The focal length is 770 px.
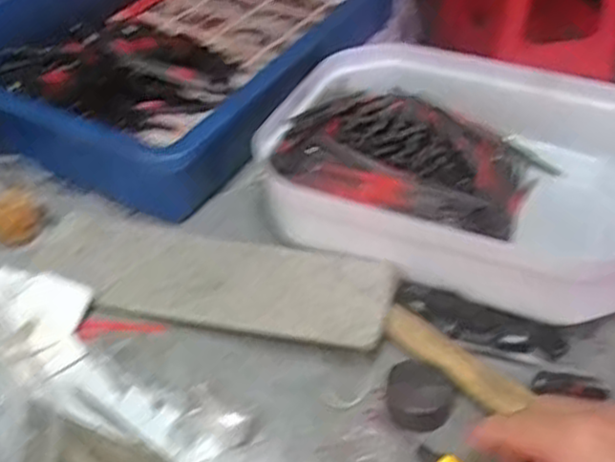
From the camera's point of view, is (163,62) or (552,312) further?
(163,62)

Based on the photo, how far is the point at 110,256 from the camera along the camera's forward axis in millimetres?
544

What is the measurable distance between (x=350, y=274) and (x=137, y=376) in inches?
5.85

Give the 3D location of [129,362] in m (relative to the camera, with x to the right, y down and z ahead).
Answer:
(-0.110, 0.081, 0.472)

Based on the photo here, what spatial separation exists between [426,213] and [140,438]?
0.219 m

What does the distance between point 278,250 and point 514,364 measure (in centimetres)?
17.3

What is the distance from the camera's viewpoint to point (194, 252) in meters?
0.531

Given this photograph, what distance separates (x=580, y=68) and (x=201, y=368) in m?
1.893

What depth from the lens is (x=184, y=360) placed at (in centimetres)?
47.6

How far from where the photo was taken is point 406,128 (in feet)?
1.827

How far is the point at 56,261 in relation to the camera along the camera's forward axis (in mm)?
549

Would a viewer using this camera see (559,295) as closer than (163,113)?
Yes

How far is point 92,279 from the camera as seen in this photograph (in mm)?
533

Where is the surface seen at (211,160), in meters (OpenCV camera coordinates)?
(-0.074, -0.054, 0.595)

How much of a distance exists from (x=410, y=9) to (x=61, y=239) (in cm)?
163.1

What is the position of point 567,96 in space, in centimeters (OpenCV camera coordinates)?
(20.1, -10.3, 59.3)

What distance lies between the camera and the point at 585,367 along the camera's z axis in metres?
0.464

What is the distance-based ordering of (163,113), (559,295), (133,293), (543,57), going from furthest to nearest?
(543,57), (163,113), (133,293), (559,295)

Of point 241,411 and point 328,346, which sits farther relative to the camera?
point 328,346

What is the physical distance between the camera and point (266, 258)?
0.526 meters

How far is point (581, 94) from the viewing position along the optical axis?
58.7 cm

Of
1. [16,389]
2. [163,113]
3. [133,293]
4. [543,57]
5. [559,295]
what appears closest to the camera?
[16,389]

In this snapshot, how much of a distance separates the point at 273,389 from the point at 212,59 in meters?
0.383
